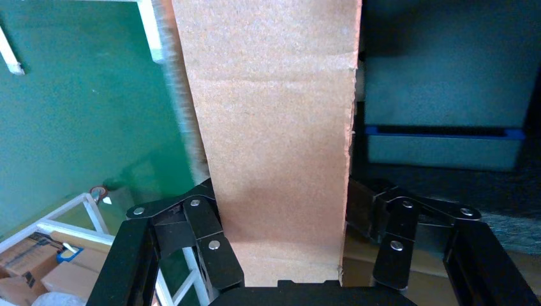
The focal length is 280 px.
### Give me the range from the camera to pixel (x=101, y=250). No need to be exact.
About 112 cm

